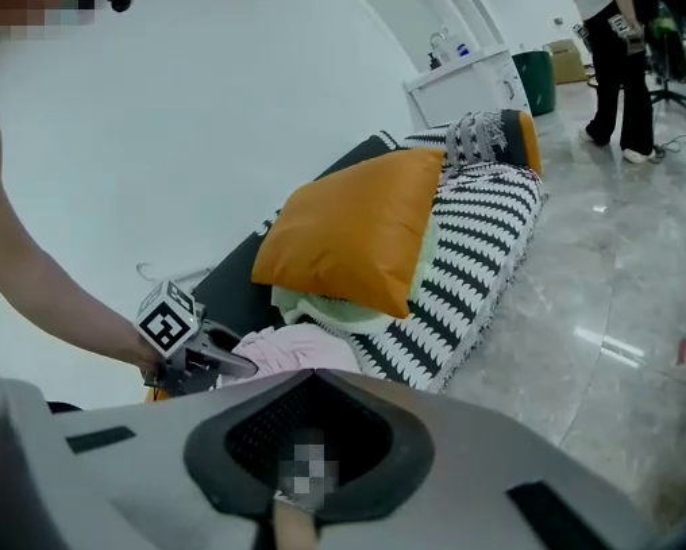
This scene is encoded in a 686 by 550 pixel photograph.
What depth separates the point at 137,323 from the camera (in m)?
0.179

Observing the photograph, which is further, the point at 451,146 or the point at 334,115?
the point at 334,115

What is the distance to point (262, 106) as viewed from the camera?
62.3 cm

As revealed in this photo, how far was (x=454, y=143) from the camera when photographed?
659 mm

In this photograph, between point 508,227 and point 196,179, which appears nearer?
point 508,227

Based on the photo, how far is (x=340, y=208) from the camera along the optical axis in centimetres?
39.5

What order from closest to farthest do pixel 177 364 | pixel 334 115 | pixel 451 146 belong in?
1. pixel 177 364
2. pixel 451 146
3. pixel 334 115

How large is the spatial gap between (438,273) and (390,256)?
21.3 cm

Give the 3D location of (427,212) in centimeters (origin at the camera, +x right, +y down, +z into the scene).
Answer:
(16.4, -11.7, 37.2)

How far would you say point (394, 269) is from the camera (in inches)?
12.41

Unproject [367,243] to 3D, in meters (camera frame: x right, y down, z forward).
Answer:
(0.041, -0.050, 0.327)

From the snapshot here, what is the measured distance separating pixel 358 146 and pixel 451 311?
0.817m

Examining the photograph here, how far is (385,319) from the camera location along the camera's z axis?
1.436ft

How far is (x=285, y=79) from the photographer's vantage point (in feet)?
2.061

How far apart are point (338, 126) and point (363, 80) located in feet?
1.139

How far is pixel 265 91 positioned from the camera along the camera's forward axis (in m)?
0.607

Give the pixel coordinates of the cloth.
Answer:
[291, 350]

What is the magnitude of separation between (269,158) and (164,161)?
1.326 ft
